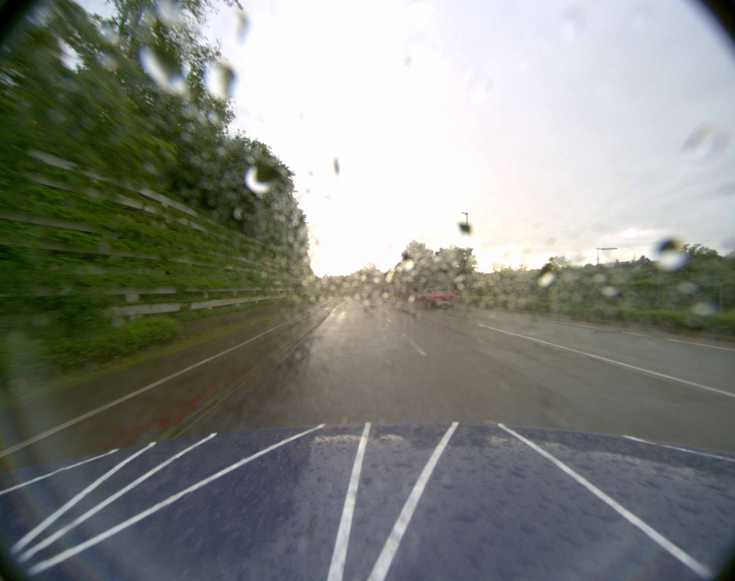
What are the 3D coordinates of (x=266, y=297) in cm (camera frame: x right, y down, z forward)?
(-640, 27, 1613)

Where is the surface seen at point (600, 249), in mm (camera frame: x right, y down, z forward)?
(19162, -3613, 21377)

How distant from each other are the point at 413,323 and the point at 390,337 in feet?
10.4

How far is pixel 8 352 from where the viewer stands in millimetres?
4091

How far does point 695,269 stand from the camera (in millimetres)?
40286

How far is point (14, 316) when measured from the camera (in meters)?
4.51

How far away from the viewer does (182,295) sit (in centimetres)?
870

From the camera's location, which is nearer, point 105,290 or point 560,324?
point 105,290

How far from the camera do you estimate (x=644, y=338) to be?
299 inches

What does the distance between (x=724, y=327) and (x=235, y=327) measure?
15772mm

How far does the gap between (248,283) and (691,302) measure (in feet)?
201

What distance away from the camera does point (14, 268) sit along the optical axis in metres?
5.22

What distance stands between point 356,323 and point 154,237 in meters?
8.34

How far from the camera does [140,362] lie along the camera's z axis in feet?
19.0

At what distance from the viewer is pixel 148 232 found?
8.18 meters

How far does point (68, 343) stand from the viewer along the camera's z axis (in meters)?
4.94

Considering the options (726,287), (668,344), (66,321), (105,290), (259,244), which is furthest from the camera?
(726,287)

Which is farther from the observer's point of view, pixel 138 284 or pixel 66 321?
pixel 138 284

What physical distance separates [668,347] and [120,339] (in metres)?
13.2

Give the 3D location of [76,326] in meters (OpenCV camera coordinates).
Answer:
(-5.81, 0.67, 5.14)

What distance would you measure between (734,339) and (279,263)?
25.8 m

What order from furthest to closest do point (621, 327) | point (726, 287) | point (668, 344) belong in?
point (726, 287) → point (621, 327) → point (668, 344)

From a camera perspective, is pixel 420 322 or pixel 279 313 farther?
pixel 279 313
